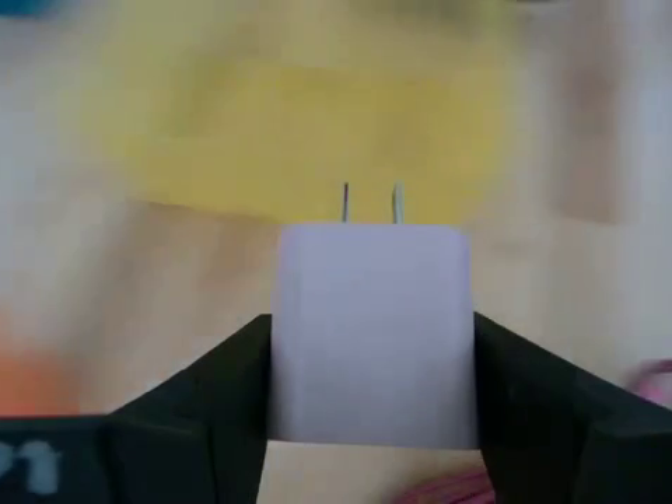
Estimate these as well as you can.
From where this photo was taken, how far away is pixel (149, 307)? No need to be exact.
around 22 cm
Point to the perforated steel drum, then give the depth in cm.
perforated steel drum not found
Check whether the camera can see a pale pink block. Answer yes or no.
yes
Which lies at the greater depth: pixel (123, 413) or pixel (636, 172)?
pixel (636, 172)
